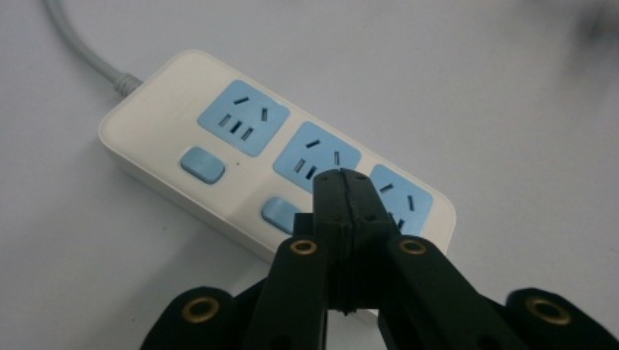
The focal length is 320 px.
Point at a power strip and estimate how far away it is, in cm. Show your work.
Location: (209, 137)
Edges: (240, 242), (315, 119)
Size in pixels = sqrt((315 - 240)^2 + (242 - 119)^2) = 144 px
Actual size ≈ 7.2 cm
Depth = focal length * actual size / size in pixels = 320 * 7.2 / 144 = 16.0 cm
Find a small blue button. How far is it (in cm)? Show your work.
Location: (200, 164)
Edges: (186, 153), (220, 176)
Size in pixels = sqrt((220 - 186)^2 + (176 - 153)^2) = 41 px
Actual size ≈ 1.8 cm
Depth = focal length * actual size / size in pixels = 320 * 1.8 / 41 = 14.0 cm
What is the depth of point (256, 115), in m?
0.158
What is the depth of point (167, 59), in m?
0.195
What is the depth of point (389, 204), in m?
0.153
